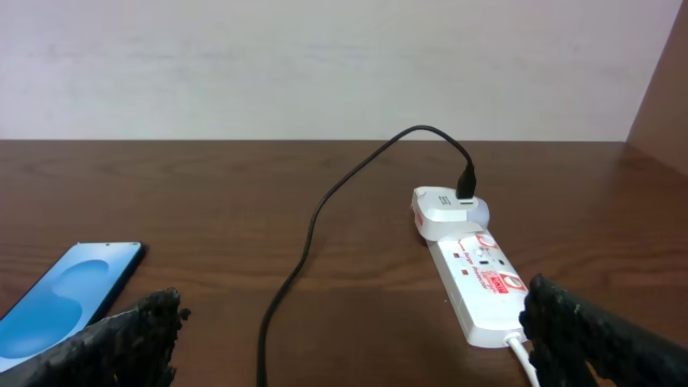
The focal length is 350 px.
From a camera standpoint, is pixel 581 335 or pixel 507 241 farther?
pixel 507 241

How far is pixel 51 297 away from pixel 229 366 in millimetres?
175

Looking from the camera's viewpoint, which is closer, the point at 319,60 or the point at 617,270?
the point at 617,270

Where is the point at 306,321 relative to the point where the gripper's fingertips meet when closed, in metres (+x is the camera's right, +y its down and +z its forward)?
(-0.028, 0.072, 0.193)

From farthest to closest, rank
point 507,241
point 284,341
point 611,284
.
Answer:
point 507,241 → point 611,284 → point 284,341

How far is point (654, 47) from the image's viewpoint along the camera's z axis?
0.547 metres

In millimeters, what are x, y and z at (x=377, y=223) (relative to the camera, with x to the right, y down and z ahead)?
(43, 36, 406)

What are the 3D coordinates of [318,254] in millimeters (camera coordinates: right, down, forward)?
(-23, 64, 359)

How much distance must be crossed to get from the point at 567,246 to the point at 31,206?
0.627 metres

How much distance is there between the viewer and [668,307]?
1.000ft

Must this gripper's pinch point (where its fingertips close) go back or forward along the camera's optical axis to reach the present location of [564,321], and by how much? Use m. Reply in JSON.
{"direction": "back", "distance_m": 0.020}

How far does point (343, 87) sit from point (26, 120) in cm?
53.2

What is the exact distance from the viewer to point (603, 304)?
30.6 centimetres

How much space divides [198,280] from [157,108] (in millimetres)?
371

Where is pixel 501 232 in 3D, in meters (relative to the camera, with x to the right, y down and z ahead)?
(0.182, 0.046, 0.393)

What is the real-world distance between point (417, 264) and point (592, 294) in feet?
0.523

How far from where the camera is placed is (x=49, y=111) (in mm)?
570

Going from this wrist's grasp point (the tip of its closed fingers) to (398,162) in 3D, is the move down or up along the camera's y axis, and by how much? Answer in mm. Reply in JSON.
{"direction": "up", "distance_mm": 80}

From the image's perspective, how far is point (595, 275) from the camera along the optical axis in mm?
337

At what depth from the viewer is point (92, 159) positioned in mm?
534

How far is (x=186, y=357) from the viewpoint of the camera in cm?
25.9

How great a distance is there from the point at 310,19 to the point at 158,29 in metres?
0.225

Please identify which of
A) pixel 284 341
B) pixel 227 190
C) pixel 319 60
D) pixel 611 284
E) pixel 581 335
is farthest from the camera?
pixel 319 60

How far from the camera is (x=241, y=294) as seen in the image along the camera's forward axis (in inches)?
12.29

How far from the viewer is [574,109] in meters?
0.590

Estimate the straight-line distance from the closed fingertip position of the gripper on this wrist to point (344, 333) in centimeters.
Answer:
20.0

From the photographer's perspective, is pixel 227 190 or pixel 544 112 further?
pixel 544 112
